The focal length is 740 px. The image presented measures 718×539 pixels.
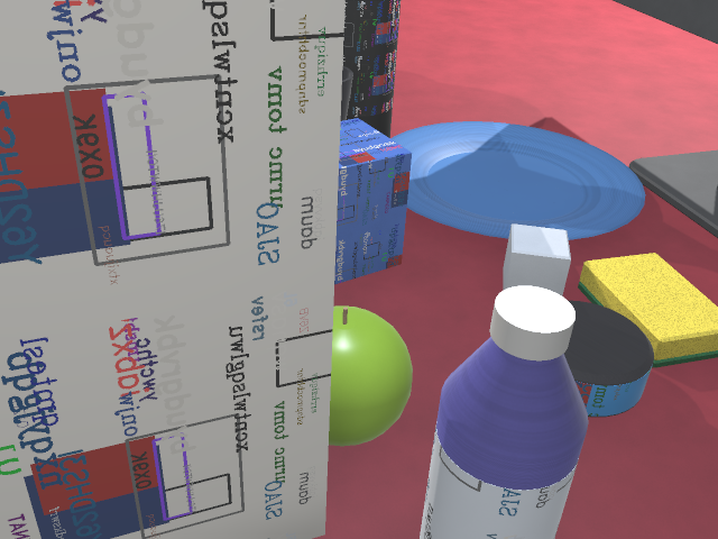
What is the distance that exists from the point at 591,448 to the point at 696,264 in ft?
0.853

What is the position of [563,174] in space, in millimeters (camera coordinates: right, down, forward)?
(209, -97, 752)

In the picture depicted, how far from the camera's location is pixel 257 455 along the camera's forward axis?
32.9 centimetres

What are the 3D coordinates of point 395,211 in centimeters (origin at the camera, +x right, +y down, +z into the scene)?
(2.8, -4.5, 56.7)

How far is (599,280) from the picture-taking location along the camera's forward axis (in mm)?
553

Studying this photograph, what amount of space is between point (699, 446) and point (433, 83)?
0.651 m

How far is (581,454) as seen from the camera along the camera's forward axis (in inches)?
17.15

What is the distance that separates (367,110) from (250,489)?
1.641 feet

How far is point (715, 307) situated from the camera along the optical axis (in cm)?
52.6

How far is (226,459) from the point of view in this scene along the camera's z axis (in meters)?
0.323

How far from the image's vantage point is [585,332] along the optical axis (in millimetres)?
477

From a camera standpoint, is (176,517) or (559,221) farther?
(559,221)

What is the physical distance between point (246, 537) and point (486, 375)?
155 mm

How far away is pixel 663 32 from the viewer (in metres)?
1.266

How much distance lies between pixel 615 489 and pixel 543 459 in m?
0.163

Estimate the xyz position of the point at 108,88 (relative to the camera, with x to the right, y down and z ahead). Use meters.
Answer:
(-0.076, -0.055, 0.222)

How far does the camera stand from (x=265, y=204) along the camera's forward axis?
0.263 metres

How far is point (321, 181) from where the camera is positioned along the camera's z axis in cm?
26.7

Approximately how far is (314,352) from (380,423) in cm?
10.9
